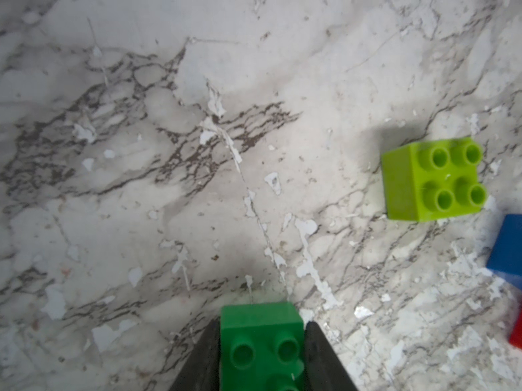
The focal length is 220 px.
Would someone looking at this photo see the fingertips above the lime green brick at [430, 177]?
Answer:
no
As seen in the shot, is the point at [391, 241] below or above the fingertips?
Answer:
above
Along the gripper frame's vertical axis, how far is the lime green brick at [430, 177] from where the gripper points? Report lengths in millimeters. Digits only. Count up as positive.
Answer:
55
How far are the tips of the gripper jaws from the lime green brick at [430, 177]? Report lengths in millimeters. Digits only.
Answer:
95
